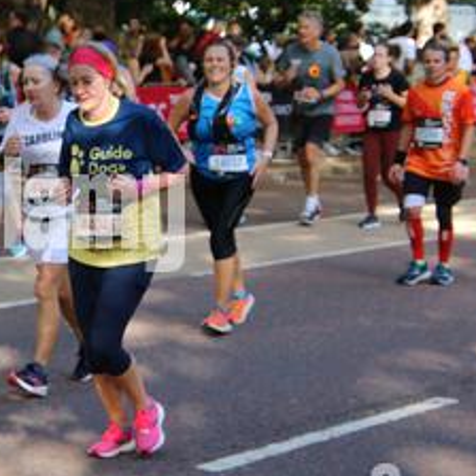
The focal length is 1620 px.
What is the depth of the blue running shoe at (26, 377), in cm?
833.6
